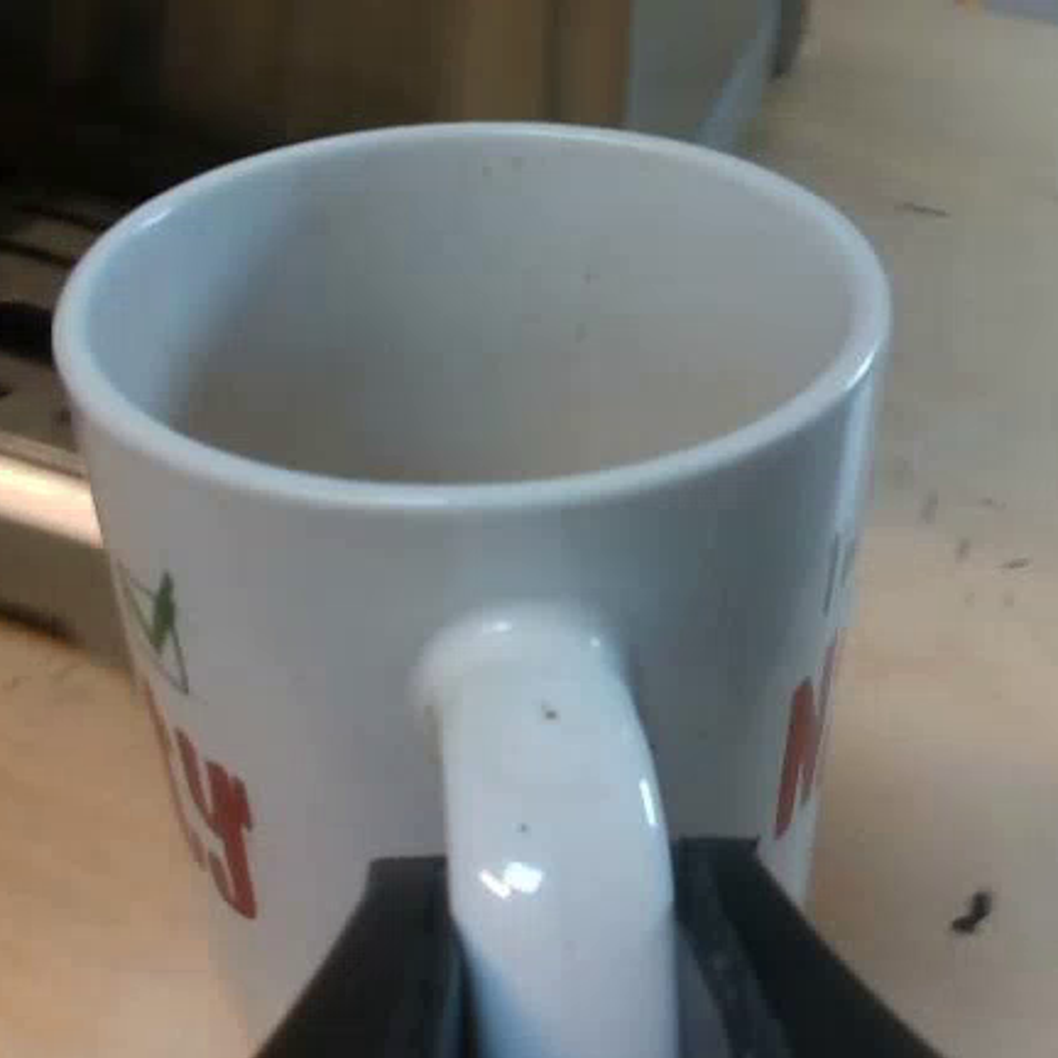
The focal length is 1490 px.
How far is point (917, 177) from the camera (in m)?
0.52
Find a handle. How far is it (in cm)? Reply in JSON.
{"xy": [557, 838], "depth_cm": 10.4}
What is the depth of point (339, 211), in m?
0.18
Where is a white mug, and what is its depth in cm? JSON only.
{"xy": [476, 422], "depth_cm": 19.8}
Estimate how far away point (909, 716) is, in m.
0.37
